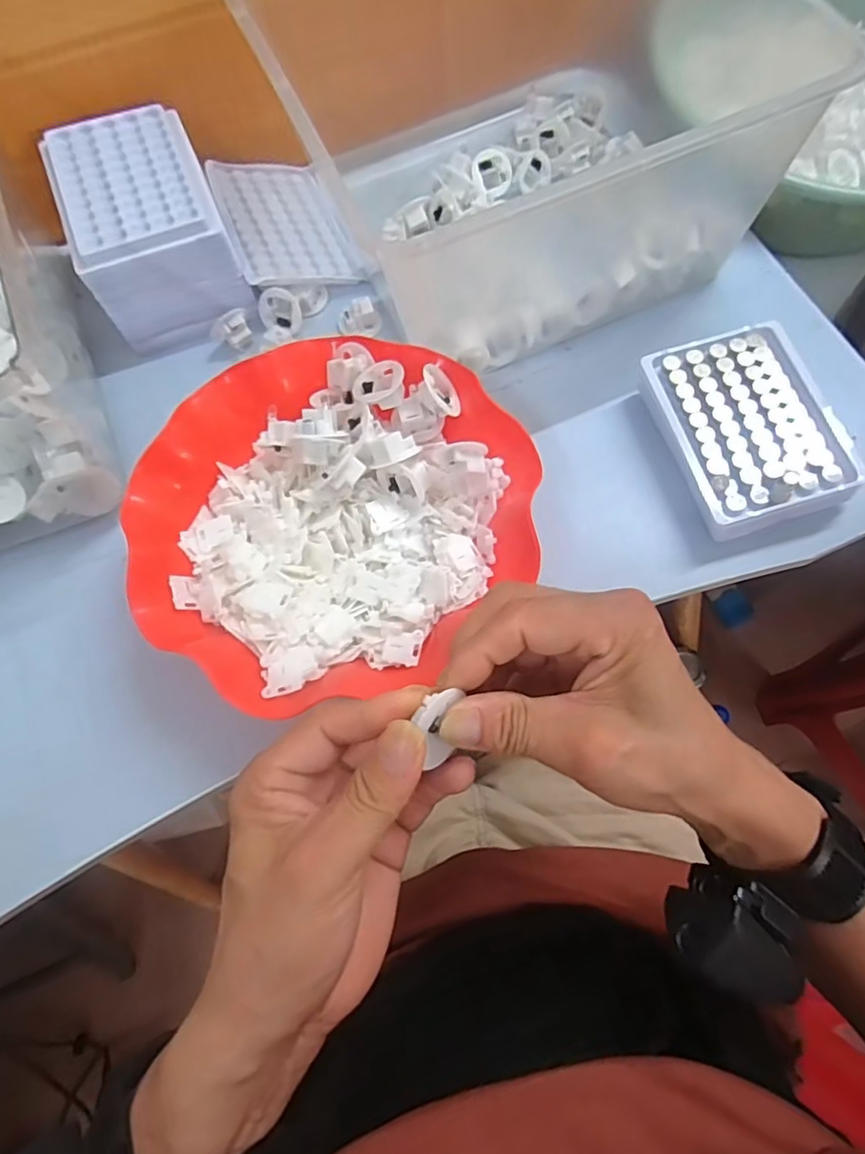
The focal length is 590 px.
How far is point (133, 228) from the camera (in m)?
0.391
